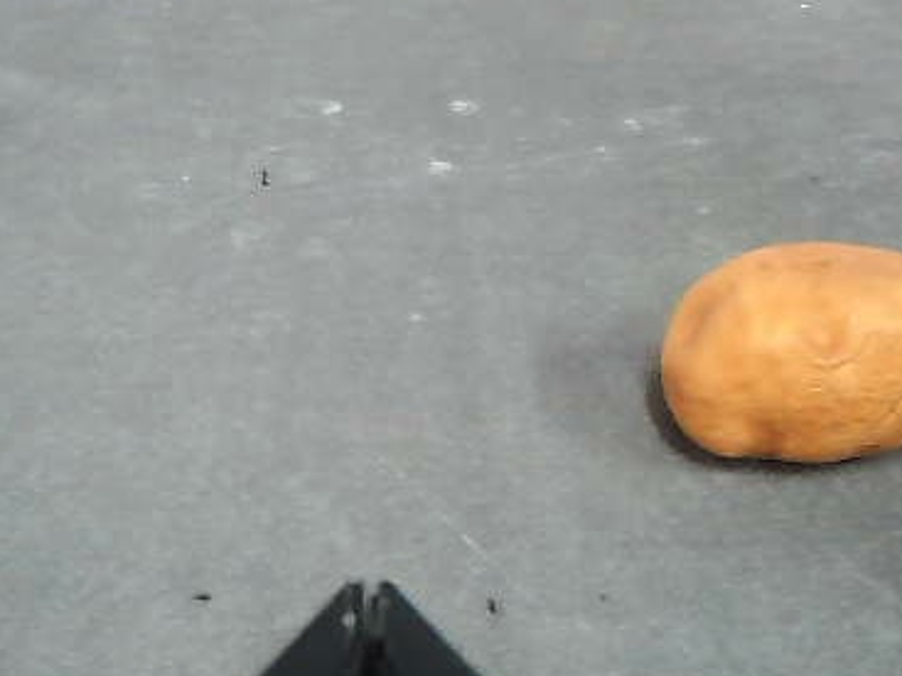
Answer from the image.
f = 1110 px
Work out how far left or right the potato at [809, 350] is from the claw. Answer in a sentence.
To line the gripper up with the potato at [809, 350], it needs to move 114 mm to the right.
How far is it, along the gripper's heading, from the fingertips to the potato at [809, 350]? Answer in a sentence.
Along where the gripper points, the separation between its tips and the potato at [809, 350] is 159 mm.
